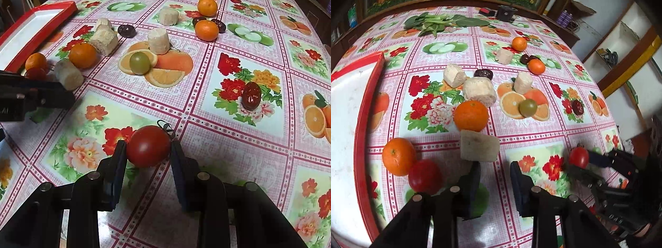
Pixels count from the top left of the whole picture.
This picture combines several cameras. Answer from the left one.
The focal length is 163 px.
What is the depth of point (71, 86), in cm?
17.0
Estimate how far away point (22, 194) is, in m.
0.114
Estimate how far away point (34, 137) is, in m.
0.152
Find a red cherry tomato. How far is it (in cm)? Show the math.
Location: (149, 146)
Edges: (126, 146), (170, 146)
Size in pixels = 170 − 126 = 44 px
Physical size ≈ 3.0 cm
Depth = focal length × physical size ÷ size in pixels = 163 × 3.0 ÷ 44 = 11.1 cm
